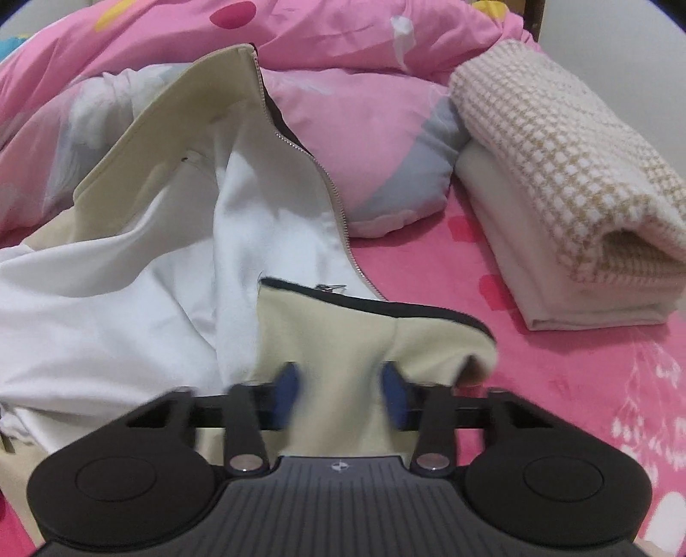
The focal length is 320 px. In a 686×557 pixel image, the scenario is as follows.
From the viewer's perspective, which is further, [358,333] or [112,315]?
[112,315]

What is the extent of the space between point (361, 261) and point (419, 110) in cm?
18.3

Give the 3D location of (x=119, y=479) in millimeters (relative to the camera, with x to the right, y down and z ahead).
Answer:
(-44, 36, 43)

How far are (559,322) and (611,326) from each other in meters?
0.08

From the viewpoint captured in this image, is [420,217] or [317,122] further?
[420,217]

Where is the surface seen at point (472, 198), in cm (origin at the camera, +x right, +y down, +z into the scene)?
(14.9, -11.0, 33.4)

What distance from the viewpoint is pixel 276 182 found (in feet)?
0.60

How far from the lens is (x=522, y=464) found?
52mm

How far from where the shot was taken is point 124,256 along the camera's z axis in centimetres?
21.0

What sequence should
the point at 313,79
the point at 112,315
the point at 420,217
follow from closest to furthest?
the point at 112,315 → the point at 313,79 → the point at 420,217

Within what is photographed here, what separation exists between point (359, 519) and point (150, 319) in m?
0.20

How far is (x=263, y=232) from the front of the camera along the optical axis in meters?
0.18

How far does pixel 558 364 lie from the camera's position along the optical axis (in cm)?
21.3

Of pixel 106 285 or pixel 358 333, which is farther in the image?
pixel 106 285

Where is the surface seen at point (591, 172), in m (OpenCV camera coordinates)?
(0.165, -0.081, 0.152)

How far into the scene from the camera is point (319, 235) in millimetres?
188

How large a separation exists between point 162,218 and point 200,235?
3.5 cm

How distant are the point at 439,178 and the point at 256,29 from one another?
0.840 feet

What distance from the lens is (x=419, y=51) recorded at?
332 mm

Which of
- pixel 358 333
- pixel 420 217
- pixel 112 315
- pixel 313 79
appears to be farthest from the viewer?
pixel 420 217

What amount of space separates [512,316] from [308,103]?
0.844ft

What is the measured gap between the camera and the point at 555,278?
0.21m

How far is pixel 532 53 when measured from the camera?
244 mm
